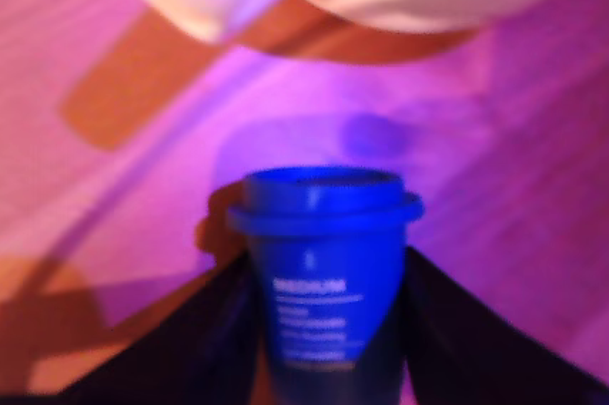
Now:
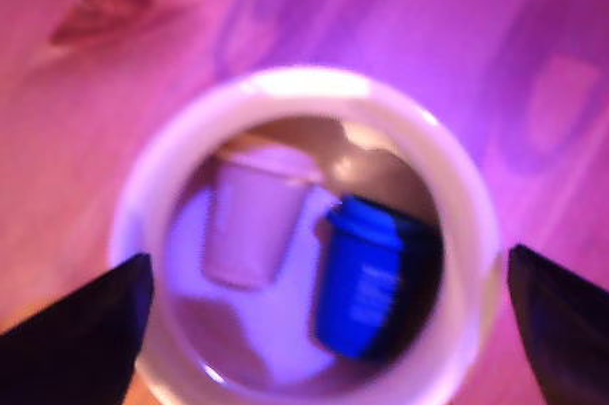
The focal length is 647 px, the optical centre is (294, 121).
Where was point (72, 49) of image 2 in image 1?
out of view
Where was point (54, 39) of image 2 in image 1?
out of view
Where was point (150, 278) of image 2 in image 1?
on the gripper
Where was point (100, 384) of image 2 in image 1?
on the gripper
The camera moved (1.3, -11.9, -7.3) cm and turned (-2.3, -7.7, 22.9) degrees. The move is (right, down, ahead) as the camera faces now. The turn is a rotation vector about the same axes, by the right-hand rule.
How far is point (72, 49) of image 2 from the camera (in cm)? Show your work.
In image 1: out of view, so can't triangulate
Depth by eye ≈ 23.5 cm
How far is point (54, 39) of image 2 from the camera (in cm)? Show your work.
In image 1: out of view, so can't triangulate
Depth by eye ≈ 23.5 cm
